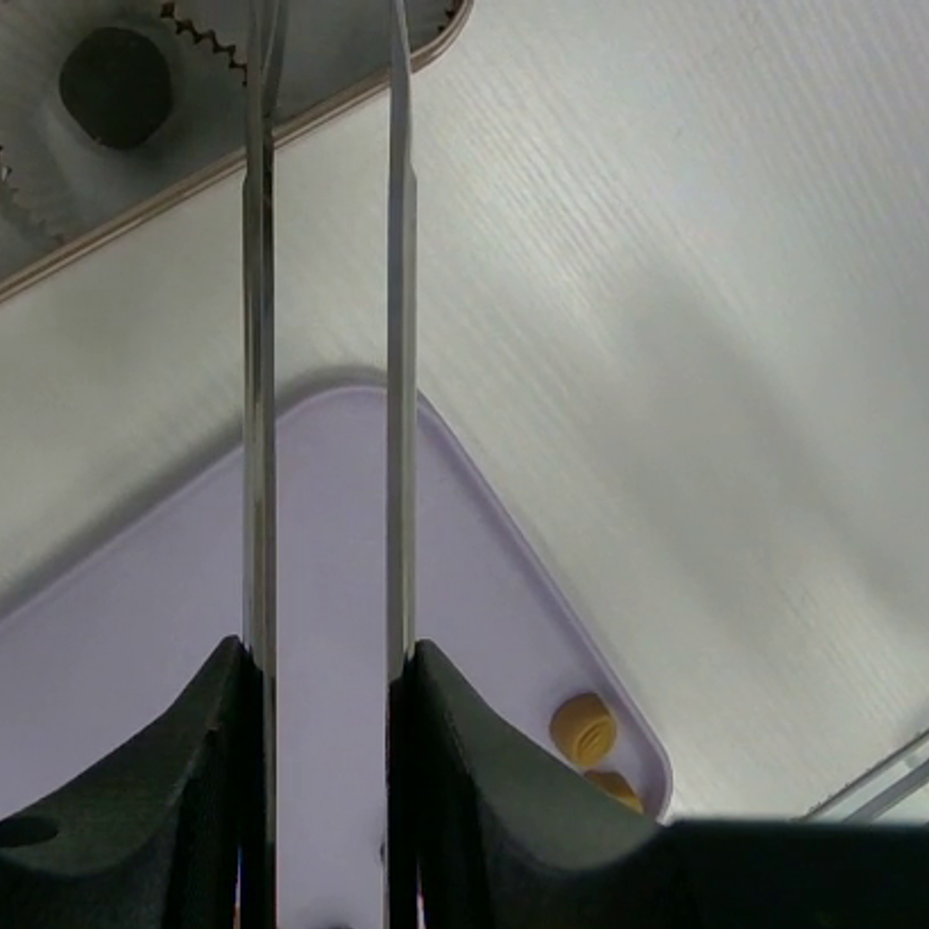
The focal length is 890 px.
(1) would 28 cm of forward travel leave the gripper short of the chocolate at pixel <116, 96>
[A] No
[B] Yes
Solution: [A]
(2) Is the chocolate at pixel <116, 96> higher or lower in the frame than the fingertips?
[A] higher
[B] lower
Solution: [A]
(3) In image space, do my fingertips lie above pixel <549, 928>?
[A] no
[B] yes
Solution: [B]
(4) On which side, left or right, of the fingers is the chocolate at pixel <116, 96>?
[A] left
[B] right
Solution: [A]
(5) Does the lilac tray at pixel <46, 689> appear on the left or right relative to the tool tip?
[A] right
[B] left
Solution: [B]
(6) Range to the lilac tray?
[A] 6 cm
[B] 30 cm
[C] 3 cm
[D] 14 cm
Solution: [B]
